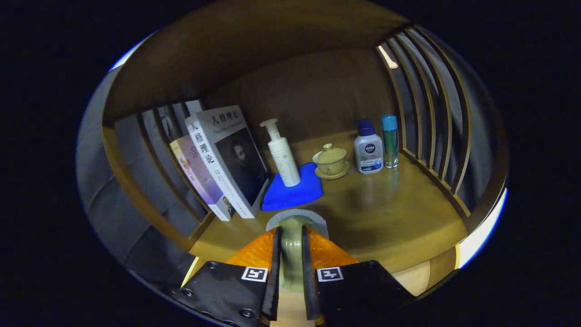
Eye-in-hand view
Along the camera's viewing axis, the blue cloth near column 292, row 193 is 30cm out.
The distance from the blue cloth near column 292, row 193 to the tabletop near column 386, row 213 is 19cm.
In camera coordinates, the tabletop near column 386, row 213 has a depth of 20cm.
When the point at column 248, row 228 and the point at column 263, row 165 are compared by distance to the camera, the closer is the point at column 248, row 228.
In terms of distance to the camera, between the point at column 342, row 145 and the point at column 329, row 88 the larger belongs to the point at column 342, row 145.
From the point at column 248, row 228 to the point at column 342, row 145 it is 33cm.
